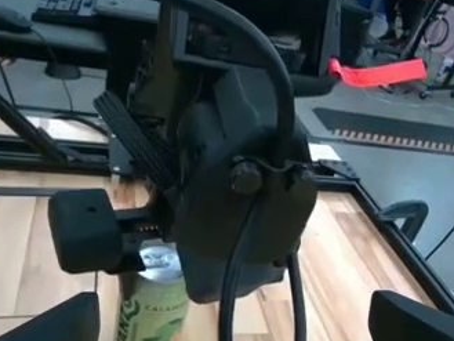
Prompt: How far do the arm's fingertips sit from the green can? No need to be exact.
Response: about 265 millimetres

